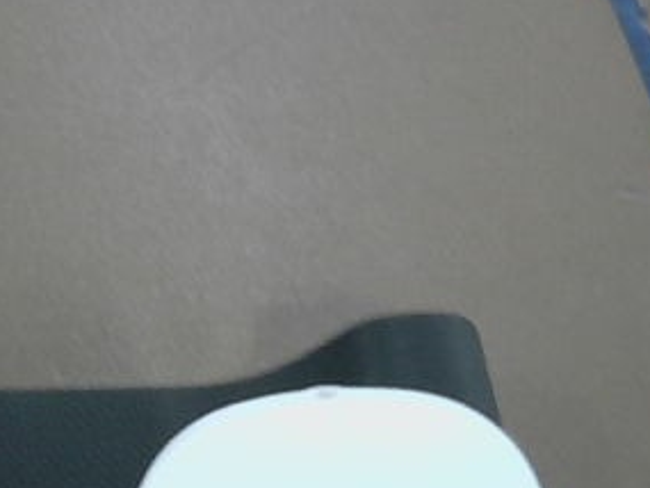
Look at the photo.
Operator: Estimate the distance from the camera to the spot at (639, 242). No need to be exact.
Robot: Depth: 31 centimeters.
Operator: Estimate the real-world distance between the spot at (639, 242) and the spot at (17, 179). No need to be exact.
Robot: Close to 17 centimeters.
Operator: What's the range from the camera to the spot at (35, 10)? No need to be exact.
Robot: The spot at (35, 10) sits about 30 centimeters away.
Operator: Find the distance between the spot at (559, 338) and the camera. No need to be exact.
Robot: About 29 centimeters from the camera.
